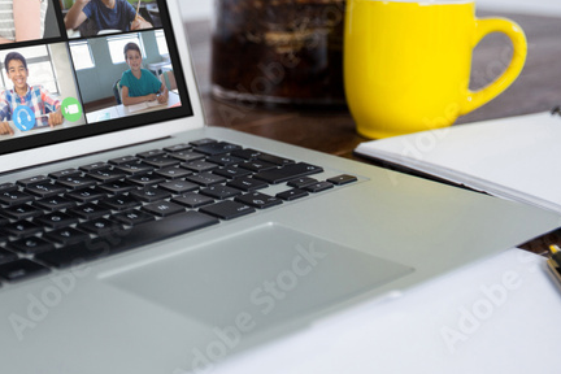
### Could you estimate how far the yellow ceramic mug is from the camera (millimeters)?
About 702 millimetres.

